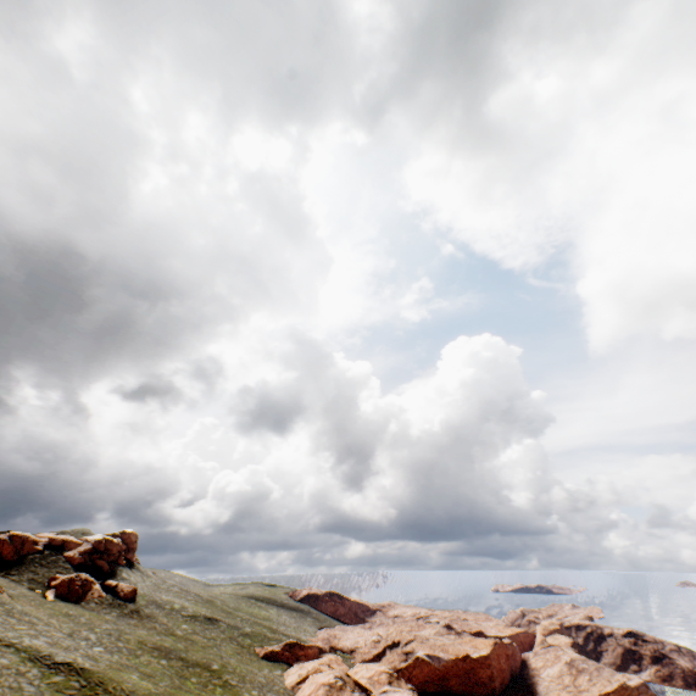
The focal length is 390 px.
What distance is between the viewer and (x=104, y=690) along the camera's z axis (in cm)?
3329

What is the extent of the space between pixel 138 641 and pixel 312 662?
88.2ft

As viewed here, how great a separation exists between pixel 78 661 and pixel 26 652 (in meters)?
4.70

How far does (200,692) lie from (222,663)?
11172mm

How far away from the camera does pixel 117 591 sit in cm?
6220

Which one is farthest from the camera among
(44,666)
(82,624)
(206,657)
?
(206,657)

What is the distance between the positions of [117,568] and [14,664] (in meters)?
43.4

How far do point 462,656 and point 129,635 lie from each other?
58.1m

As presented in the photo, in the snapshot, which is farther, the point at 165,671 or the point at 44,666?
the point at 165,671

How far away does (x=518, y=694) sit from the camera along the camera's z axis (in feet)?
241

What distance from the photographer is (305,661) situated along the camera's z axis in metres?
65.9

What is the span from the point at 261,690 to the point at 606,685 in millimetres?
63325

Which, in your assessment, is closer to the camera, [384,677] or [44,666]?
[44,666]

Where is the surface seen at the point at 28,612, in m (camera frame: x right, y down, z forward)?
(-38.06, 31.64, 44.57)

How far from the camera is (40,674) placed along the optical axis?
32037 mm

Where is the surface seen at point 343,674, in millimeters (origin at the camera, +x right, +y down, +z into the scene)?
(-658, 39776, 45709)

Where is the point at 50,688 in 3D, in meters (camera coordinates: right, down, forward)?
(-24.87, 28.50, 31.05)

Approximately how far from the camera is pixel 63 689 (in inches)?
1243

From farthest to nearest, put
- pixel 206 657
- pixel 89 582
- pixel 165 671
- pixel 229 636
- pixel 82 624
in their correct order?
1. pixel 229 636
2. pixel 89 582
3. pixel 206 657
4. pixel 82 624
5. pixel 165 671

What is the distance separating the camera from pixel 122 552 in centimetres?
7351

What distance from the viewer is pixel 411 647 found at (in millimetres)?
72434

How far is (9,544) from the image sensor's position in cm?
6166

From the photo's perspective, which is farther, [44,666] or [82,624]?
[82,624]
